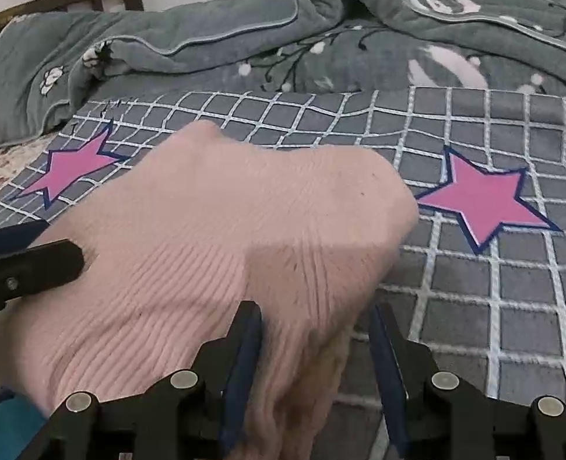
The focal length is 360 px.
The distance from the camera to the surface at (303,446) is 0.119 meters.
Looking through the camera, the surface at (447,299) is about 0.185 meters away.
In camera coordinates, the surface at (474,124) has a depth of 0.324 meters.
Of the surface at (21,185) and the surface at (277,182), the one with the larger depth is the surface at (21,185).
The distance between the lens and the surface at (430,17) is 0.355 meters.
